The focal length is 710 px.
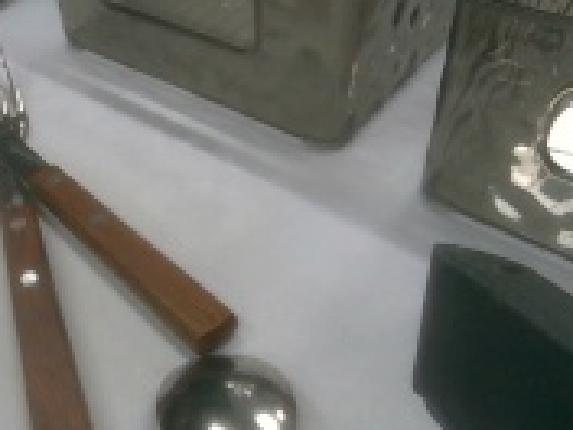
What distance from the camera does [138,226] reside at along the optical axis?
24.6cm

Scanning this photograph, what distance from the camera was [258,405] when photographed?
0.19 meters

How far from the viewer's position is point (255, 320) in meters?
0.22

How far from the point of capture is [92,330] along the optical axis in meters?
0.21

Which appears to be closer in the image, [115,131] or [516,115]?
[516,115]

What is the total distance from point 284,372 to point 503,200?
0.09m

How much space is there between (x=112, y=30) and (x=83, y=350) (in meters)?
0.15

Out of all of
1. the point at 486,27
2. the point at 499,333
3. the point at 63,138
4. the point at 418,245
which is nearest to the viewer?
the point at 499,333

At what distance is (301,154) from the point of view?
10.82 inches

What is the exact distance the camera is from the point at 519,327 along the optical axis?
3.37 inches

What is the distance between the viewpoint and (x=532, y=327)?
0.275 feet

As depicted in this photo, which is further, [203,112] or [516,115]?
[203,112]

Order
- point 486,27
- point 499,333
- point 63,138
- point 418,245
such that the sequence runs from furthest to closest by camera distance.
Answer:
point 63,138 > point 418,245 > point 486,27 > point 499,333

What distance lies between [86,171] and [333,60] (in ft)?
0.33

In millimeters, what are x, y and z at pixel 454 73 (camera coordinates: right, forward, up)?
(47, 223, 41)

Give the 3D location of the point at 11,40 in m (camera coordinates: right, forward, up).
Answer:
(-0.135, 0.332, 0.087)

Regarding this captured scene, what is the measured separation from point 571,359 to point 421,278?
0.16 metres

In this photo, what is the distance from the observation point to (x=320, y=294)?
0.750 ft

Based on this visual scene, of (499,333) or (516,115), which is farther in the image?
(516,115)

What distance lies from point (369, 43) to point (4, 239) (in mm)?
141

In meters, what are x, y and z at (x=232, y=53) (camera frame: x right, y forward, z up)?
(-0.021, 0.269, 0.060)

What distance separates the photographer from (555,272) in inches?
9.36

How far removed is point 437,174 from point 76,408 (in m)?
0.14
